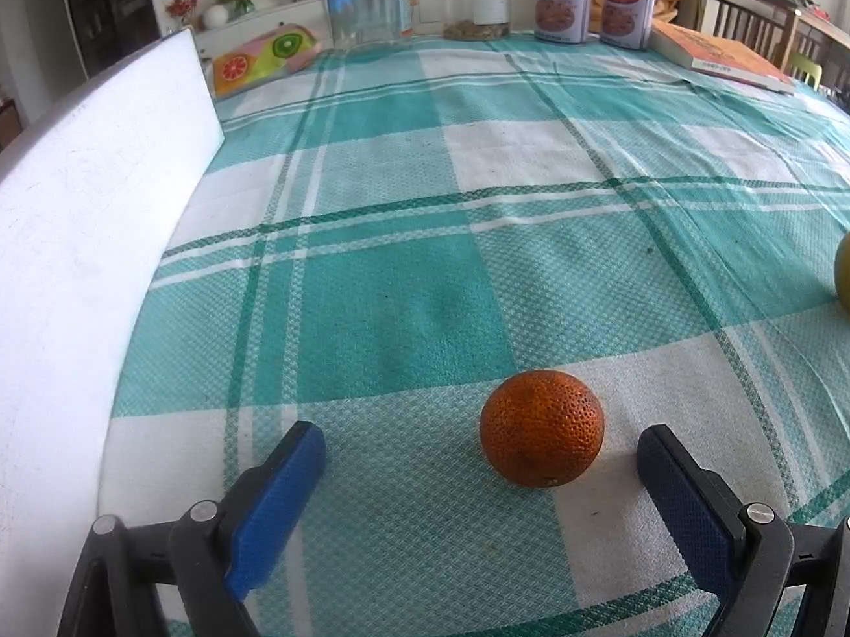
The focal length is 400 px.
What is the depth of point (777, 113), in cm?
30.9
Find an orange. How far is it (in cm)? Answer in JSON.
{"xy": [542, 427], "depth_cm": 9.1}
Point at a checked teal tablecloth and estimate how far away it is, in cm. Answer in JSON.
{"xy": [483, 225], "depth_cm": 17.1}
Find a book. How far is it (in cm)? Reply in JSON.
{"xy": [723, 58], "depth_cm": 35.0}
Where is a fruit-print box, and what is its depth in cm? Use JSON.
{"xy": [265, 58], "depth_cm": 30.5}
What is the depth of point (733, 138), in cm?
24.5
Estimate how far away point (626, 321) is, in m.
0.14
